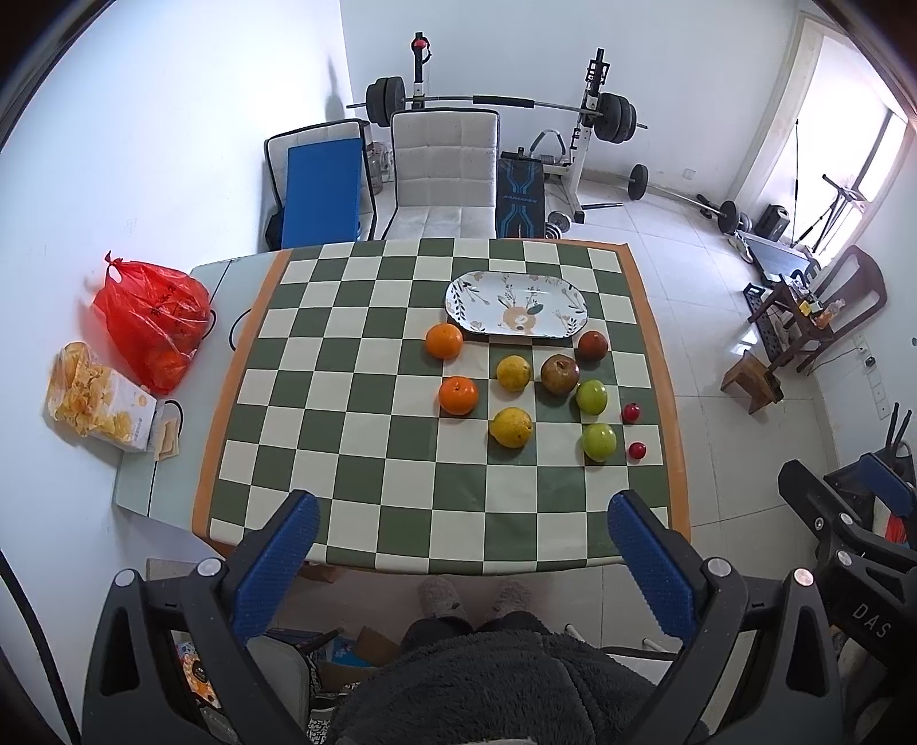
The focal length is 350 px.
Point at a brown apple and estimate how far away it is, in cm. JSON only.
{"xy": [559, 374], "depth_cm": 53.7}
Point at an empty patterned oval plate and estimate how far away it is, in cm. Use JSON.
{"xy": [517, 313], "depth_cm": 64.4}
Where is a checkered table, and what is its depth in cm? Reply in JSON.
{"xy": [356, 436], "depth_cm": 54.2}
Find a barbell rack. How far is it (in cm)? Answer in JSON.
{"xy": [591, 115], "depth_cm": 142.5}
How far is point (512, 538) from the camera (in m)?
0.475
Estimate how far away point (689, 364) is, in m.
1.444
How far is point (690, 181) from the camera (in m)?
1.958
